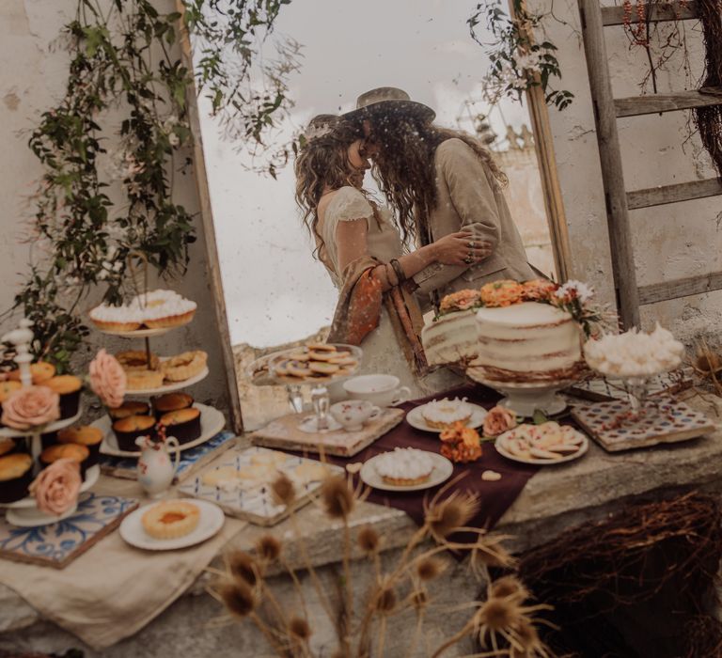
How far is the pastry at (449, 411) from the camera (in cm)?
217.4
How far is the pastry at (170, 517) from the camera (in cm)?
167.1
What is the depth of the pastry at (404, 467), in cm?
182.2
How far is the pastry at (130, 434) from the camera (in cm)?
200.2
